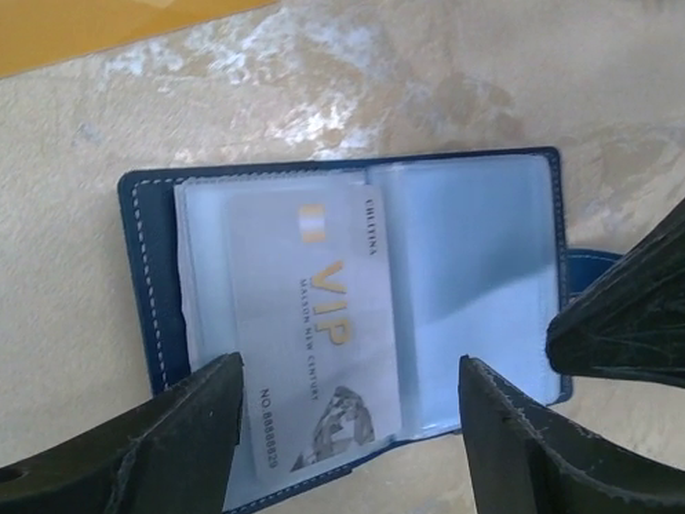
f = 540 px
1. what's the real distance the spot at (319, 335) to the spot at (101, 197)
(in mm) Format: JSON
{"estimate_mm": 74}
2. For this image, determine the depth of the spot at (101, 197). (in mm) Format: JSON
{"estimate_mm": 157}
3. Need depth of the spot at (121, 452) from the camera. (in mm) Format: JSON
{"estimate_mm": 83}
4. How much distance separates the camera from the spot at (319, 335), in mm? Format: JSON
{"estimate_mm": 167}
